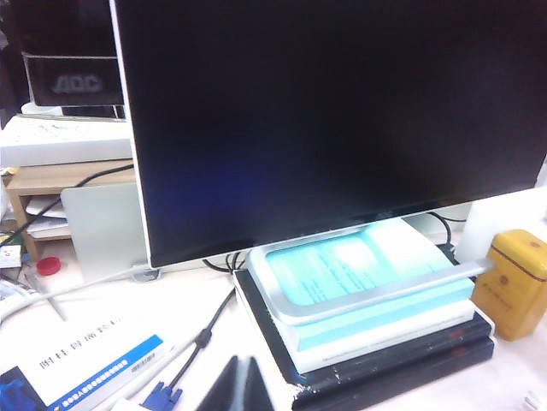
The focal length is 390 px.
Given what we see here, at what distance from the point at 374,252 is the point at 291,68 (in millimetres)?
307

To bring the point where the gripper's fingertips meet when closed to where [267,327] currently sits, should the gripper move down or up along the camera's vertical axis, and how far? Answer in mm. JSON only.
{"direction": "down", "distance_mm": 112}

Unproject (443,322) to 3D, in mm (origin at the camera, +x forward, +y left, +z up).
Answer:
(490, -204, -145)

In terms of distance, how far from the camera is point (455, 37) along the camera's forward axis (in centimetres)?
37.5

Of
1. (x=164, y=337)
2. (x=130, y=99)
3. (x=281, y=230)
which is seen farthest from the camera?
(x=164, y=337)

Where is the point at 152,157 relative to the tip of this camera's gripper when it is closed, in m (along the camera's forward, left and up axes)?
(0.219, 0.094, 0.077)

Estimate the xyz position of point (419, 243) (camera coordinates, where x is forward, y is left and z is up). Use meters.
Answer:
(0.562, -0.200, -0.054)

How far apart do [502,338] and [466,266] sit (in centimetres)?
12.8

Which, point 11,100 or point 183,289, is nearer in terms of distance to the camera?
point 183,289

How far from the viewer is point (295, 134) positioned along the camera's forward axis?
0.36 meters

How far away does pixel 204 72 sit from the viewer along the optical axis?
298 mm

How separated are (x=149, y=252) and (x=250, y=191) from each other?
0.11 metres

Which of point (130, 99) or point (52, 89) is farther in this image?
point (52, 89)

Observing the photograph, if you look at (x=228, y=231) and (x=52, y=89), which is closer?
(x=228, y=231)

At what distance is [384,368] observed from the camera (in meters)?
0.45

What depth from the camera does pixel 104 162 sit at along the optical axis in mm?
651

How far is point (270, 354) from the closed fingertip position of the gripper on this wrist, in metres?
0.38

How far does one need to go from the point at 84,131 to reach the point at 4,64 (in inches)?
49.60

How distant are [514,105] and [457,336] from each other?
11.35 inches

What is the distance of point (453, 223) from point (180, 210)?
59.4 cm

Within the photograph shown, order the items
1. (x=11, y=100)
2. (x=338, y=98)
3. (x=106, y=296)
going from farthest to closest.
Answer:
1. (x=11, y=100)
2. (x=106, y=296)
3. (x=338, y=98)

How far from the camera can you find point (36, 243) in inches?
24.24

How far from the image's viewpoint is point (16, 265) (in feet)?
1.90

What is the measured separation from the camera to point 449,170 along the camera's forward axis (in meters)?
0.47

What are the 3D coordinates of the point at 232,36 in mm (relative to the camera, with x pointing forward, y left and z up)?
(294, 36, 128)

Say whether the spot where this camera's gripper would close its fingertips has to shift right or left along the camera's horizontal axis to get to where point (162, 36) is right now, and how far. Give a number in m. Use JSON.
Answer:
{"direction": "left", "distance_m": 0.074}

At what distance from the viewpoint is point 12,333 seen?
50.8cm
